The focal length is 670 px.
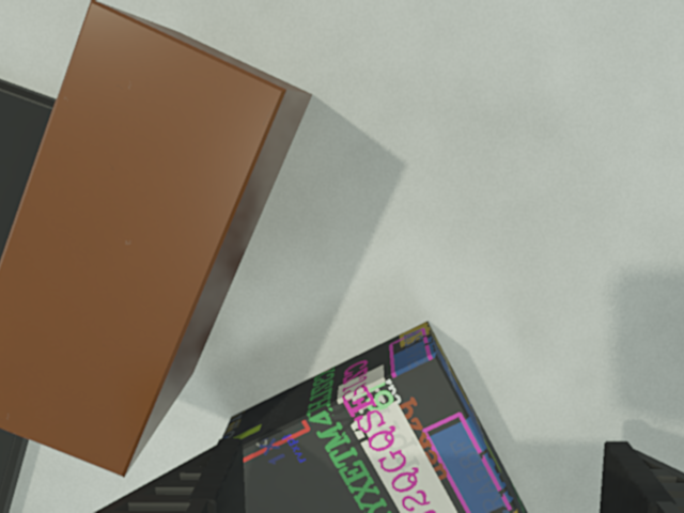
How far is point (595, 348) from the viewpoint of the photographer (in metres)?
0.189

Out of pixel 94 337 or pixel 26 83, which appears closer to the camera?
pixel 94 337

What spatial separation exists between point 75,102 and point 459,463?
121 mm

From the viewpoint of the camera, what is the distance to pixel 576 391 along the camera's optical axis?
0.192 meters

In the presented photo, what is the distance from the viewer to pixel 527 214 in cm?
18.2

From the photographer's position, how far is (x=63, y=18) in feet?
0.577

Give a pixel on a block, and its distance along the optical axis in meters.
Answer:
[126,237], 0.129 meters

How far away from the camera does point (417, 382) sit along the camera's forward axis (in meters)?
0.165

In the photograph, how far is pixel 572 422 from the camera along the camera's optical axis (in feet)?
0.638

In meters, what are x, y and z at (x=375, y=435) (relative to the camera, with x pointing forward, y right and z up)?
(0.169, 0.009, -0.045)

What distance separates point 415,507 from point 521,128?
103 millimetres

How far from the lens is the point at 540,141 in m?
0.177

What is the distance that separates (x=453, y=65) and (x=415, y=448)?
9.9 cm

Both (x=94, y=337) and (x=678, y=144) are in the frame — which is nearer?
(x=94, y=337)

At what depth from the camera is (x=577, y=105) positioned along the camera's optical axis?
175 millimetres

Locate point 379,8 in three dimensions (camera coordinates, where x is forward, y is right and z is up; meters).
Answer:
(0.172, 0.010, 0.063)

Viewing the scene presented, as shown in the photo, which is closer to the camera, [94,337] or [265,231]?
[94,337]

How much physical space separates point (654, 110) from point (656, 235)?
0.111 feet
